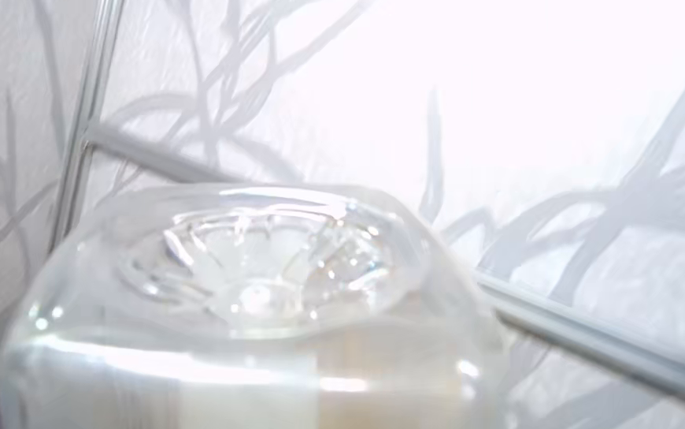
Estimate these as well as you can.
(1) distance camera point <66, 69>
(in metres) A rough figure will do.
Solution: 0.81 metres
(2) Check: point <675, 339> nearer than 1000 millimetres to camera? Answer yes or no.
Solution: Yes
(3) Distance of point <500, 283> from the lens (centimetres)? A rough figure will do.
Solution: 65 centimetres
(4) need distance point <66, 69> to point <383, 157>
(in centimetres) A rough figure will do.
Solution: 55 centimetres
